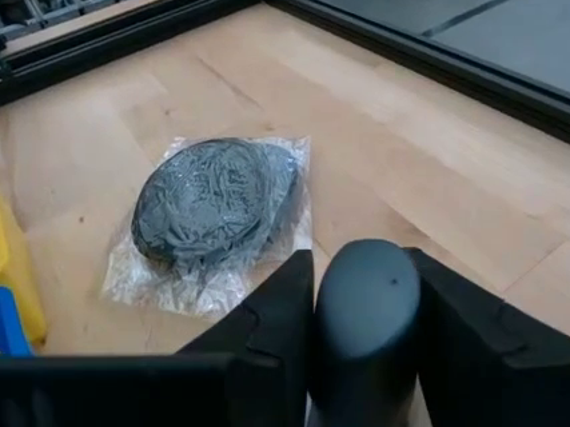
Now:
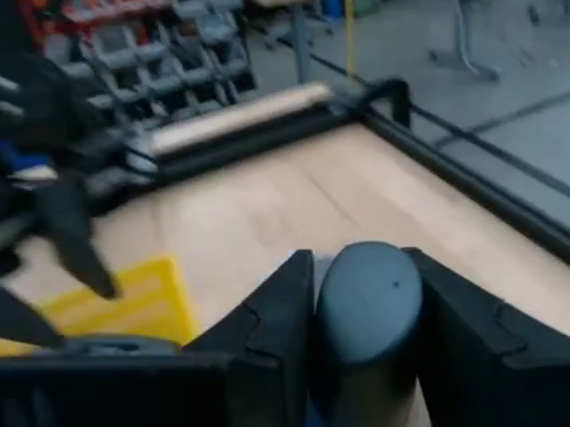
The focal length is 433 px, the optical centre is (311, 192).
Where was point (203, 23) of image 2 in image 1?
out of view
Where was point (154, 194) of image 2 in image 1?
[5, 106]
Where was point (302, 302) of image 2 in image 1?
on the gripper
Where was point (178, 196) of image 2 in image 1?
[35, 102]
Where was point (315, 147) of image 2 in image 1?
[211, 31]
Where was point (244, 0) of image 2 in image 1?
out of view
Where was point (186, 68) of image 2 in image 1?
out of view
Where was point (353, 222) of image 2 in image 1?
[253, 102]
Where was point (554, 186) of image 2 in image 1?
hidden
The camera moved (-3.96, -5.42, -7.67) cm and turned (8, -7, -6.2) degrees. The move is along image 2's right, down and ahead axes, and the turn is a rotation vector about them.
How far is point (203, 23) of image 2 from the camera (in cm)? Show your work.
In image 1: out of view, so can't triangulate
Depth by eye ≈ 192.8 cm
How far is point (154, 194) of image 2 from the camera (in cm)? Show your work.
In image 1: (5, 106)
Lens distortion: small
Without the rotation = (5, 106) rotated by (-8, 7, 6.2) degrees = (90, 145)
Disparity in x = 90 − 154 = -64 px
Pixels from centre = 90 − 311 = -221 px
Depth = (focal length × move right − pixels from centre × move ahead) / disparity = (433 × (-3.96) − (-221) × (-7.67)) / (-64) = (-1714.68 − 1695.07) / (-64) = -3409.75 / (-64) = 53.3 cm
